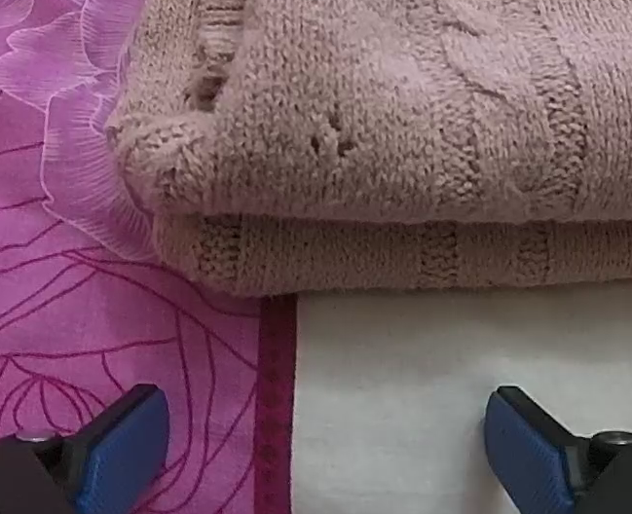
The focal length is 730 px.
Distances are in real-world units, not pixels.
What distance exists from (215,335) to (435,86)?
0.076 metres

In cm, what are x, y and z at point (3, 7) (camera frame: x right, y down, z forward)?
(-10.1, -7.9, 20.9)

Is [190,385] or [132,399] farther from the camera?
[190,385]

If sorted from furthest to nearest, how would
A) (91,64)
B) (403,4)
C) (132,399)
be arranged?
(91,64) > (403,4) > (132,399)

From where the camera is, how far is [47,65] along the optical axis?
0.652 ft

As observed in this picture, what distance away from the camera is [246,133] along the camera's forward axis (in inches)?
5.05

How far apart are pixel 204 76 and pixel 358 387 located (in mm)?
77

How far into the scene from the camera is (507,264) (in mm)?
166

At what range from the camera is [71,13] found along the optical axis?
20.9cm

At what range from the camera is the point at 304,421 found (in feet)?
0.529

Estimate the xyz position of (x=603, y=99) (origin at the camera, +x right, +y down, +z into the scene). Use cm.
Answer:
(5.8, -3.2, 13.8)

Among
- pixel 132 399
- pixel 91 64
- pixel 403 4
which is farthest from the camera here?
pixel 91 64

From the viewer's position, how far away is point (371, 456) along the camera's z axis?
15.7 cm

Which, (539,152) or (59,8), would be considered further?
(59,8)

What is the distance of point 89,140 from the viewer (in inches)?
7.44

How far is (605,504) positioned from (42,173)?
0.526 feet

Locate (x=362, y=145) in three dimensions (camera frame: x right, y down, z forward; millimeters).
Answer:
(9, -20, 133)

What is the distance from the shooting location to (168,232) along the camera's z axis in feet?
0.504

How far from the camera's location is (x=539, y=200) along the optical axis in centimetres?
14.1

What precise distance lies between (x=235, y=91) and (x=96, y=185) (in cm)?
7.2

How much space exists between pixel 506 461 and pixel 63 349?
0.104 meters

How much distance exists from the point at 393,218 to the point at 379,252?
2.0cm

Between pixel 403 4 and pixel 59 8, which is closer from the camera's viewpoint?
pixel 403 4
